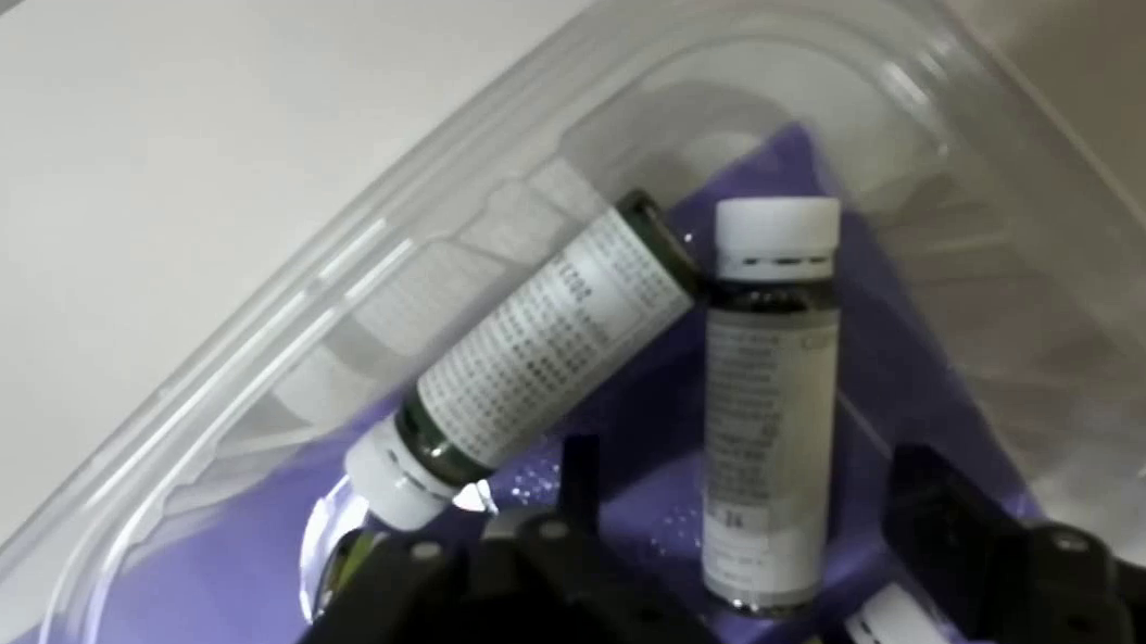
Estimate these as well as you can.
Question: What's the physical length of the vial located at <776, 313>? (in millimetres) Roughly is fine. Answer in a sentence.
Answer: My estimate is 82 mm.

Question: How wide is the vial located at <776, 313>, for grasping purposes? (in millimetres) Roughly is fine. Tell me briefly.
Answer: Something like 24 mm.

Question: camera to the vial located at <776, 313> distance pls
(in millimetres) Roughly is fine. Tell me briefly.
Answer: Maybe 145 mm.

